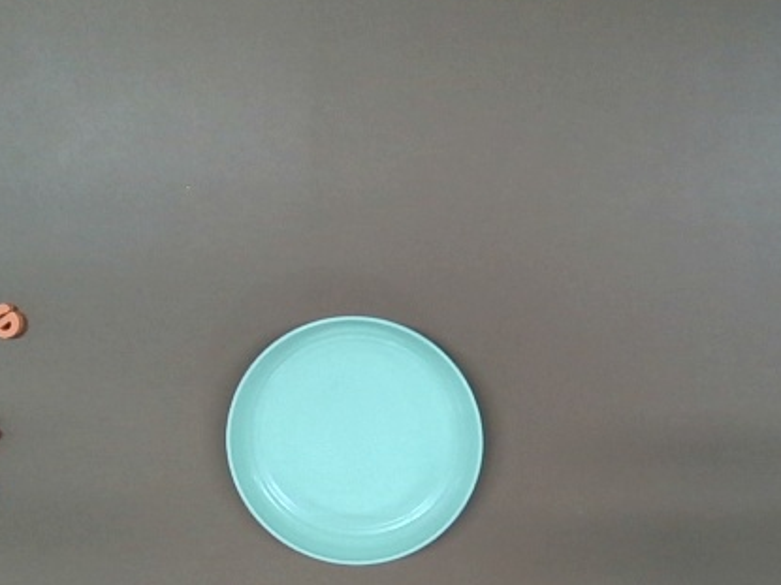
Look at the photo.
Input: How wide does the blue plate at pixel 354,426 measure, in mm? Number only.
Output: 198
